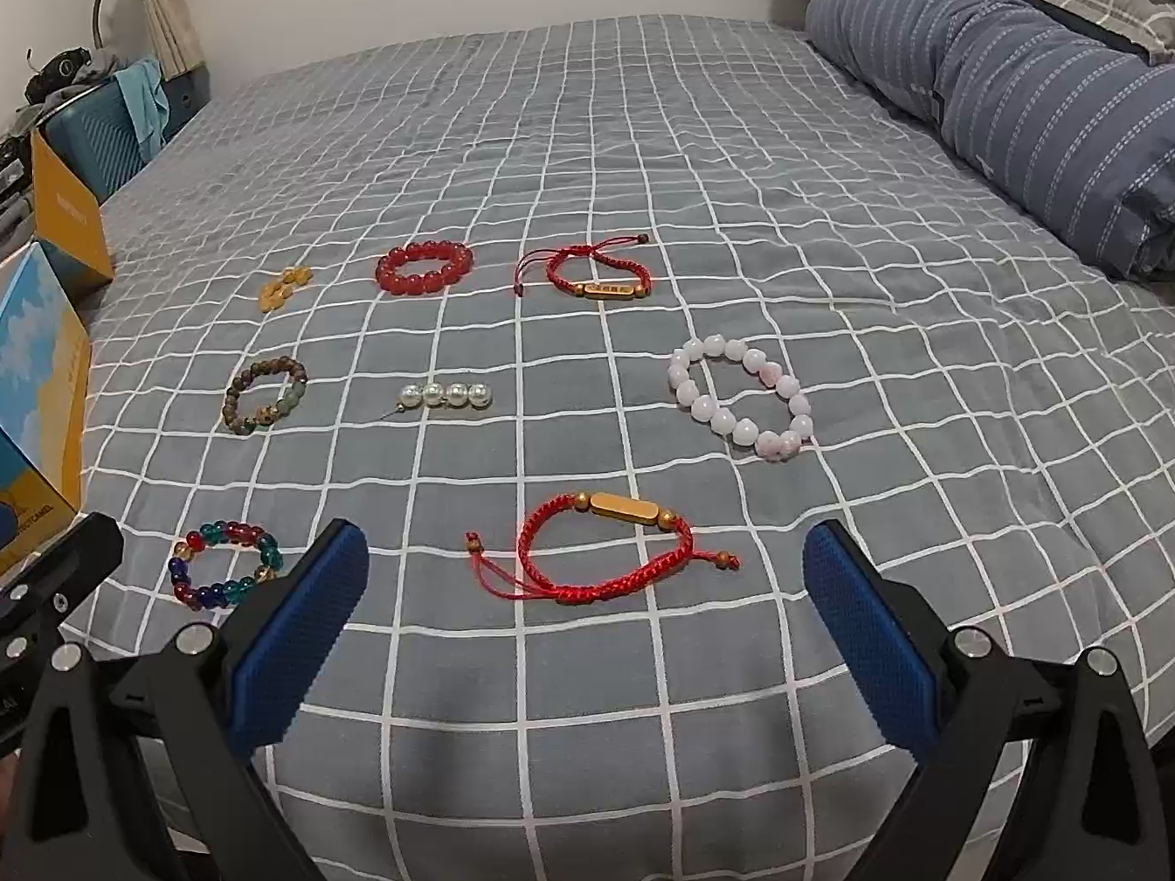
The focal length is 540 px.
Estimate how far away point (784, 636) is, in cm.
17.2
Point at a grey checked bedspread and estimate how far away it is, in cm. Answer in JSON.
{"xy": [1045, 445], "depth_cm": 22.5}
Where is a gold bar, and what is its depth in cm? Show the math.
Pixel: (622, 509)
Opposite edges: (589, 502), (658, 515)
Size in pixels = √((658 − 589)² + (515 − 502)²) = 70 px
True size ≈ 2.9 cm
Depth = focal length × true size / size in pixels = 540 × 2.9 / 70 = 22.4 cm
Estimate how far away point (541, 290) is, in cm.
33.2
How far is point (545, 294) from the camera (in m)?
0.328
